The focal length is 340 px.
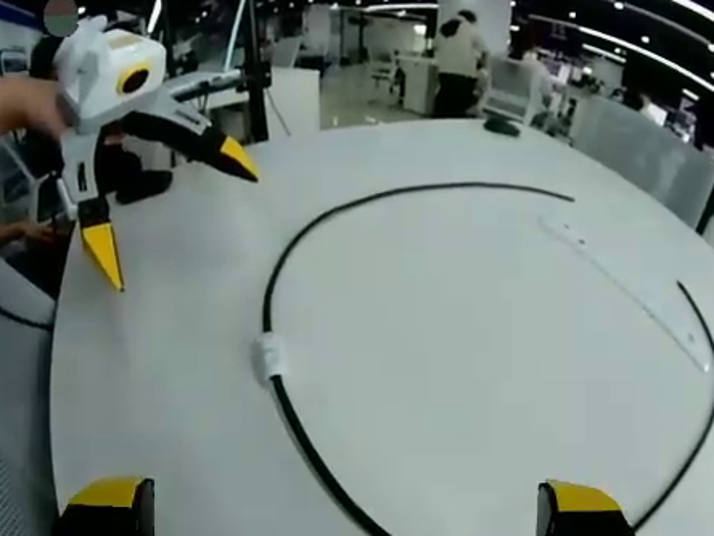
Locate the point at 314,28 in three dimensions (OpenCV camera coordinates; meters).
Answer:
(-0.551, -3.747, 4.291)

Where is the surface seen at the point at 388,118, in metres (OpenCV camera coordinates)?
(0.340, -1.557, 3.290)

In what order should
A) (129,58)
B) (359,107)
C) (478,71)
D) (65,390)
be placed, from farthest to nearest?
(359,107), (478,71), (65,390), (129,58)

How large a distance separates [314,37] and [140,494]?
18.641ft

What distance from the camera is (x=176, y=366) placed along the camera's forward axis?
21.8cm

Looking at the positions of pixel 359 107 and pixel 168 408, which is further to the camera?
pixel 359 107

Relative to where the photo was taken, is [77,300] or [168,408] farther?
[77,300]

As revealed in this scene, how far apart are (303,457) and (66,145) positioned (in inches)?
10.92

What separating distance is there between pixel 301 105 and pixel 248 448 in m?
1.92

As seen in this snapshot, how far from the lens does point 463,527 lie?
0.14m

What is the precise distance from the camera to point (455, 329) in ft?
0.85

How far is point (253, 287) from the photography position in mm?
289

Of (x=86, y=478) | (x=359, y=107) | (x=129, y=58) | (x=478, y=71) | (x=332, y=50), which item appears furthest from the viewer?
(x=332, y=50)

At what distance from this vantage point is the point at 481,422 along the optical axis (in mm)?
195

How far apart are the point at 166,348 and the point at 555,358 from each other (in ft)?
1.02

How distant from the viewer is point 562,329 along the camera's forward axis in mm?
264

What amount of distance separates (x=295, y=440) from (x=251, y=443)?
2.7 centimetres

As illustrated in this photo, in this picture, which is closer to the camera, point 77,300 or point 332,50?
point 77,300

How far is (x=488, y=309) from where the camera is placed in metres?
0.28

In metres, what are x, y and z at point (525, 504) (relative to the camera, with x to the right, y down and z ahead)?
(0.105, 0.135, 0.149)

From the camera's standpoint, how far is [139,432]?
17.2cm

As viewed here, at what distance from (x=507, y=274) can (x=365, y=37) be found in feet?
17.77

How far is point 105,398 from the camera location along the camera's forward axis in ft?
0.62
